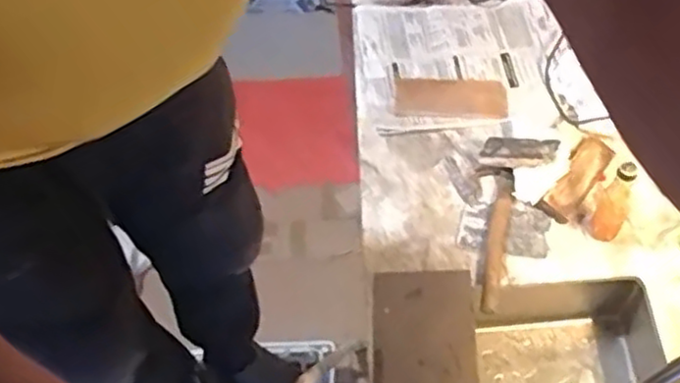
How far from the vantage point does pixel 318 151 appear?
2.267 metres

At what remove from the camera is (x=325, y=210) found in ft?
7.306

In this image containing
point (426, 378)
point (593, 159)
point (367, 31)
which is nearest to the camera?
point (426, 378)

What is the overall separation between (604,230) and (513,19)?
513 millimetres

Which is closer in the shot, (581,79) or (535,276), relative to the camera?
(535,276)

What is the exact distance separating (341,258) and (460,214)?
1.027m

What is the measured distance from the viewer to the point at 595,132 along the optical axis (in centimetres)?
121.1

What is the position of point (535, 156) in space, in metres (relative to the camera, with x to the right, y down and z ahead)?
(0.331, -0.060, 1.150)

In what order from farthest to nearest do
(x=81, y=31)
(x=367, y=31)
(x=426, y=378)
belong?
(x=367, y=31) > (x=426, y=378) > (x=81, y=31)

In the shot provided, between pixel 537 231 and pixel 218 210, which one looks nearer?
pixel 218 210

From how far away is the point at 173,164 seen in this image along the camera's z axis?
752 millimetres

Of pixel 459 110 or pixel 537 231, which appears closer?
pixel 537 231

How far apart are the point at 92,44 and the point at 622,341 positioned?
1092 mm

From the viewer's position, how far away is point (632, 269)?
110.1 cm

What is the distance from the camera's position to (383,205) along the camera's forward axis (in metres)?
1.210

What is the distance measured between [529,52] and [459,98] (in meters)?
0.185

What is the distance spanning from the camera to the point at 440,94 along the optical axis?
1322mm

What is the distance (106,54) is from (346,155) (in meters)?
1.773

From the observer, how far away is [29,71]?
46.1cm

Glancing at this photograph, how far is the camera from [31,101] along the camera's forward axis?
0.469m

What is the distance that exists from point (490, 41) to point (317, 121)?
38.15 inches

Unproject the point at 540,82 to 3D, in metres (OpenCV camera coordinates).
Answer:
(0.384, -0.209, 1.306)

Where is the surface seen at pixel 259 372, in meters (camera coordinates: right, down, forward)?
(-0.129, 0.304, 1.206)
